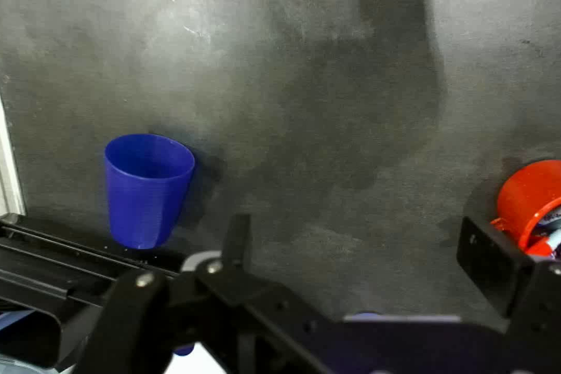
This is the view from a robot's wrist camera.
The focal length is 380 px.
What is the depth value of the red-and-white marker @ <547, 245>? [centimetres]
28.7
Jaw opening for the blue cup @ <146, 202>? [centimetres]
7.5
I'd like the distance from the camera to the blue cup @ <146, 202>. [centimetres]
36.5
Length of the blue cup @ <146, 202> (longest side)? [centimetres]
12.2
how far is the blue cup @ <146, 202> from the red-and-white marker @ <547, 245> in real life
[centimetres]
34.0
